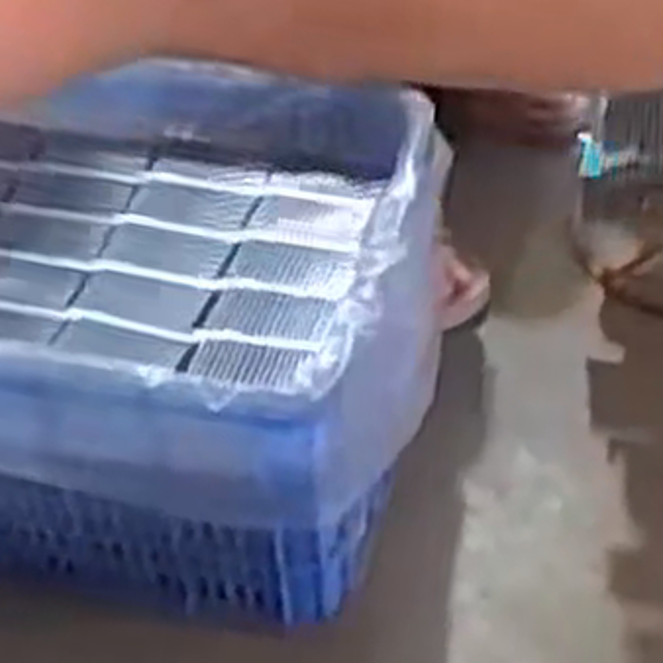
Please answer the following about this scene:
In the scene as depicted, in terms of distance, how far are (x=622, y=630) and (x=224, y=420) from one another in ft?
1.141

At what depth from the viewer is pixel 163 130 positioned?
1163mm

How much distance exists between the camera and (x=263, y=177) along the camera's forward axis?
1129mm

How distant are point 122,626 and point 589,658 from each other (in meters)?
0.349

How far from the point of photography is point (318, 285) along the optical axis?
3.352 ft

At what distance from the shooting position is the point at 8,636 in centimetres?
104.4

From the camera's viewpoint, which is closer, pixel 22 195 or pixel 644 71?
pixel 644 71

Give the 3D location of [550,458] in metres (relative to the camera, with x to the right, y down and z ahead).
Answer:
(0.183, 0.106, 1.184)

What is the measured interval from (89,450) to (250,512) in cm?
11.9

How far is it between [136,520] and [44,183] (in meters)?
0.292

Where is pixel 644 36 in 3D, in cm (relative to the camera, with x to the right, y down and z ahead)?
(7.2, -6.7, 33.5)

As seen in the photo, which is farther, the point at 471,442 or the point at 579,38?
the point at 471,442

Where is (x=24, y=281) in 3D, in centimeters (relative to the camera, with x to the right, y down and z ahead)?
(-22.7, -3.7, 105.0)

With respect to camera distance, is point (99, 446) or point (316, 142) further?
point (316, 142)

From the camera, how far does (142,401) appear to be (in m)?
0.919

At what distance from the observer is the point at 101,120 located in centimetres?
116.4

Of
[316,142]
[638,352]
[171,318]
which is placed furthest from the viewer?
[638,352]

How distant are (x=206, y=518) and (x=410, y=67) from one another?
2.164ft

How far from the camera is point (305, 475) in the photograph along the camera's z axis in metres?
0.921

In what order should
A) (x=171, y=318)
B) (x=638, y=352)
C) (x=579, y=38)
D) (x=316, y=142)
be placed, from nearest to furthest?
(x=579, y=38) < (x=171, y=318) < (x=316, y=142) < (x=638, y=352)

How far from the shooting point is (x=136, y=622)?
3.444 feet

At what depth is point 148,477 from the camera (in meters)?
0.968

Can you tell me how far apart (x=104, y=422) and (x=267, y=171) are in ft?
0.933
